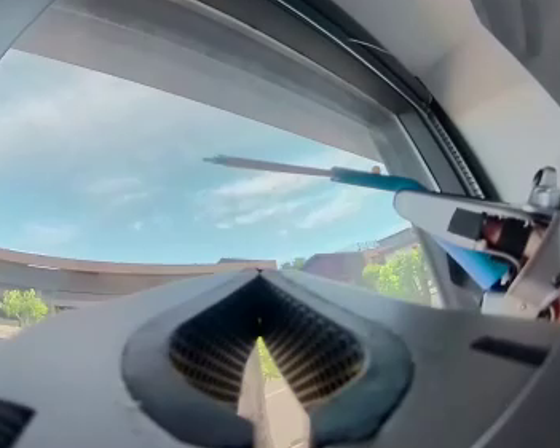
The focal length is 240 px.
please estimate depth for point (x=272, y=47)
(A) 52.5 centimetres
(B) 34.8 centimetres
(B) 34.8 centimetres
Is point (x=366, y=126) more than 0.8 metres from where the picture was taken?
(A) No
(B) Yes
(A) No
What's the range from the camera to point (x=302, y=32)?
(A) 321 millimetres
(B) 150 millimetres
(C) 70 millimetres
(A) 321 millimetres
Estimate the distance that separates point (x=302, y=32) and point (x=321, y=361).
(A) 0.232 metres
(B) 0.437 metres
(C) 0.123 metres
(B) 0.437 metres
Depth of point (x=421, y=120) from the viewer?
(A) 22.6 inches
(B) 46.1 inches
(A) 22.6 inches
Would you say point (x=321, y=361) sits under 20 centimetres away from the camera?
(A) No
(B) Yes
(B) Yes
